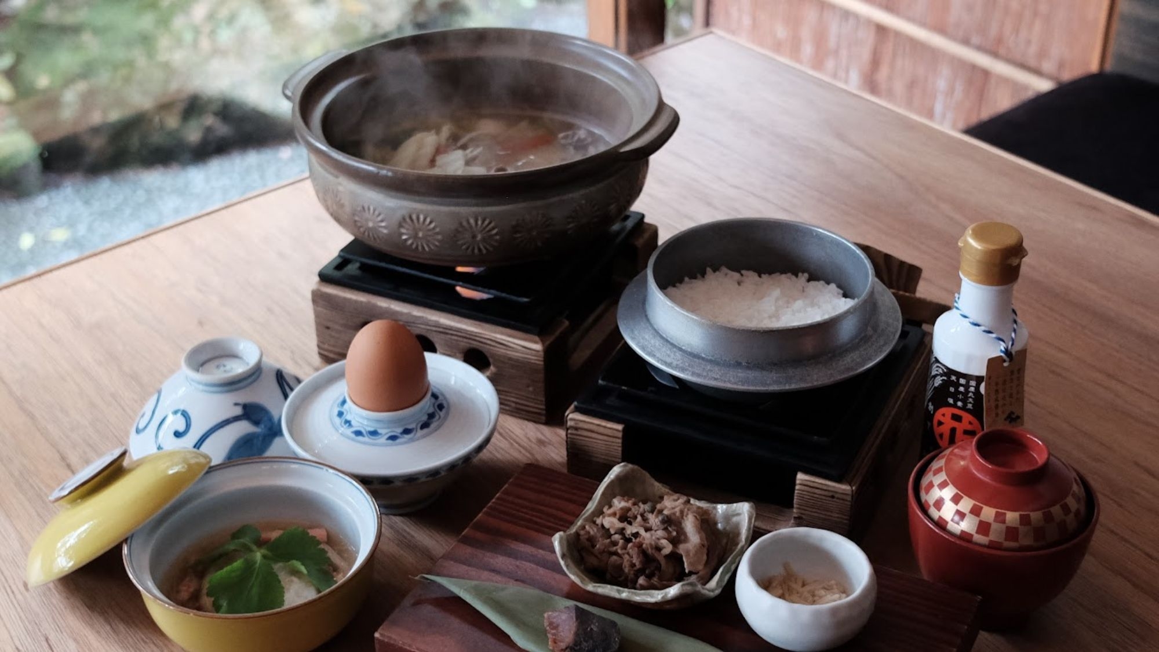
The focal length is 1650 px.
| camera range to the spot at pixel (x=793, y=440) | 99.8 centimeters. |
| the spot at pixel (x=797, y=240) to the grey ceramic dish at pixel (x=759, y=346) dist | 13.0 centimeters. |
| 3D dist the dark wooden tray at pixel (x=538, y=566) to the wooden stand for rice cooker at pixel (x=808, y=492) | 16.9 centimeters. |
| the grey ceramic dish at pixel (x=759, y=346) camera range | 99.1 centimeters. |
| estimated depth of the wooden stand for rice cooker at pixel (x=808, y=492) | 98.6 centimeters. |
